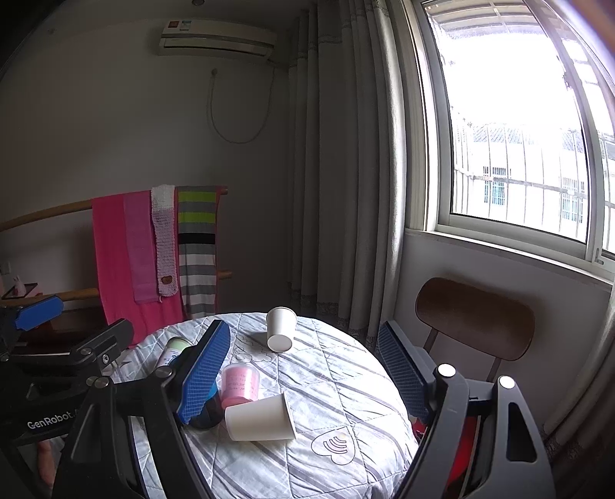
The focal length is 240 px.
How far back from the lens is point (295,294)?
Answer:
154.8cm
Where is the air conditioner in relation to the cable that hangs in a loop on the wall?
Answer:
The air conditioner is mounted on the wall above the looped cable.
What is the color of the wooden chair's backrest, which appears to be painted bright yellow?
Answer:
It is brown, not yellow.
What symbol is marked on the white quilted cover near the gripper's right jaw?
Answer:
A heart outline with curved lines inside.
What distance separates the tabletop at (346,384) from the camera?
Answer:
39.7cm
